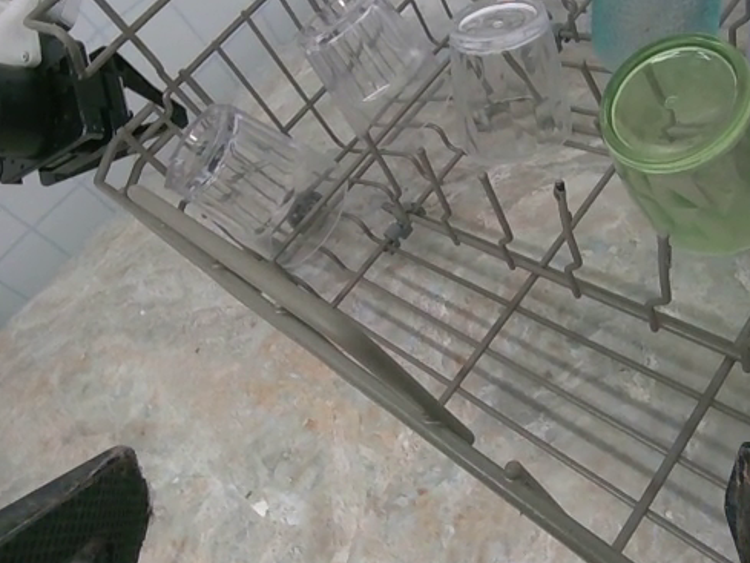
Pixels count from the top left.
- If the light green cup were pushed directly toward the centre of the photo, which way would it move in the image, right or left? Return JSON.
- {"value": "left"}
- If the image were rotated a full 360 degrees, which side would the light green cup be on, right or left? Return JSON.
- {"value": "right"}
